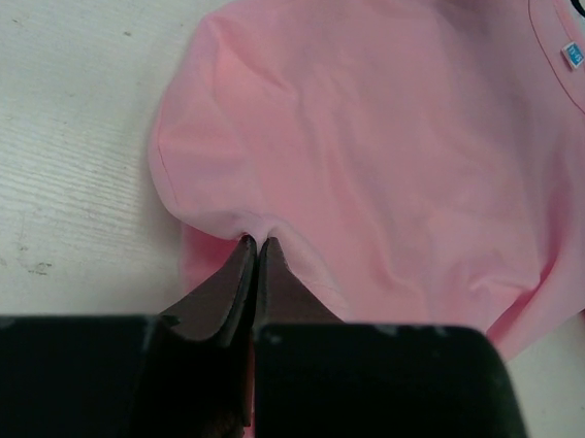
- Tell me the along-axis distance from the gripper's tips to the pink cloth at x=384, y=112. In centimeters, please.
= 14.6
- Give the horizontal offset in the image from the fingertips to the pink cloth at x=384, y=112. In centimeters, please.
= right 7.8
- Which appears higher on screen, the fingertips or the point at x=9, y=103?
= the point at x=9, y=103
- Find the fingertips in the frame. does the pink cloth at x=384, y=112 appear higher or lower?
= higher
